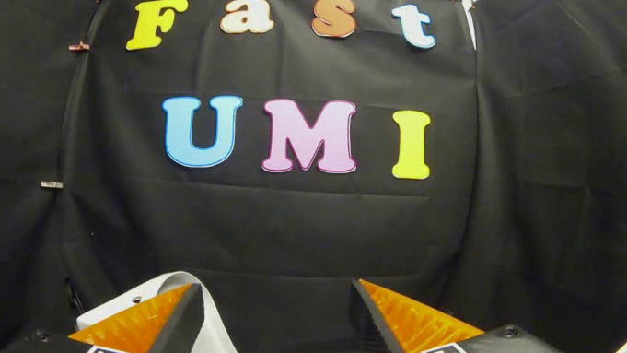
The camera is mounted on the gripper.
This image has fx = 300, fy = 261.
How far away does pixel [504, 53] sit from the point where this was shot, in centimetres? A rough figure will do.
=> The camera is 104 centimetres from pixel [504, 53].
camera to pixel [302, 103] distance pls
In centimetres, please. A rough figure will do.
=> Close to 110 centimetres.
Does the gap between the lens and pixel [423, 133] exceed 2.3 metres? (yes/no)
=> no
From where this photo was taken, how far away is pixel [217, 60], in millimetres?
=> Pixel [217, 60] sits about 1097 millimetres away.
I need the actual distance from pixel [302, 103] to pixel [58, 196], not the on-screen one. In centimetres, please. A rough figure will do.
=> Close to 107 centimetres.
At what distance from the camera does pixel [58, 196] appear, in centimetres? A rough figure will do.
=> Close to 87 centimetres.
